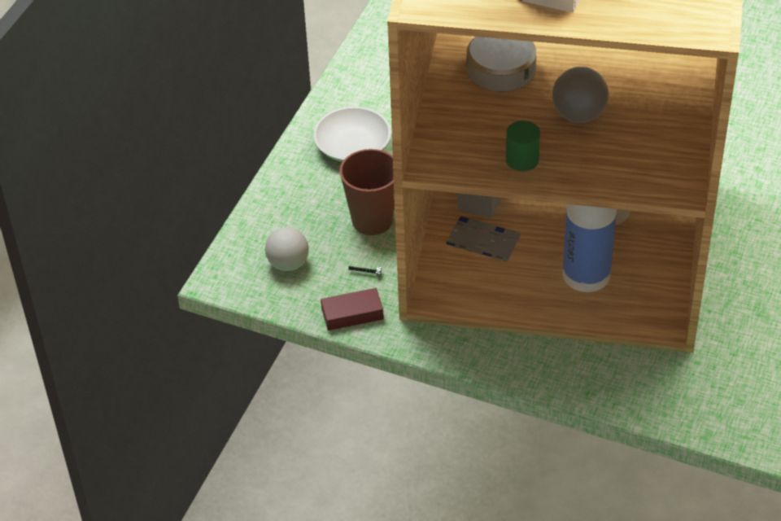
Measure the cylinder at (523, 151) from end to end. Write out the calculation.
Actual size ≈ 5.8 cm
Edge pixels: (523, 120), (523, 171)
Size in pixels = 171 − 120 = 51 px
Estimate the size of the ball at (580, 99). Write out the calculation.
Actual size ≈ 6.5 cm
Edge pixels: (580, 66), (580, 122)
Size in pixels = 122 − 66 = 56 px
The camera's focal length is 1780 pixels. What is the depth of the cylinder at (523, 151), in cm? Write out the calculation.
Depth = focal length × actual size / size in pixels = 1780 × 5.8 / 51 = 202.4 cm
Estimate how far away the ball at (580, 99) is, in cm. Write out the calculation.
Depth = focal length × actual size / size in pixels = 1780 × 6.5 / 56 = 206.6 cm
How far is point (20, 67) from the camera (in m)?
2.217
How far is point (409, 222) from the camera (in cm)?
216.4
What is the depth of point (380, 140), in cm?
245.3
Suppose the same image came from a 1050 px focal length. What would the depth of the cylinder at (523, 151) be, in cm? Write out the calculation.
Depth = focal length × actual size / size in pixels = 1050 × 5.8 / 51 = 119.4 cm
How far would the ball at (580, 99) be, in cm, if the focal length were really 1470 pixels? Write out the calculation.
Depth = focal length × actual size / size in pixels = 1470 × 6.5 / 56 = 170.6 cm
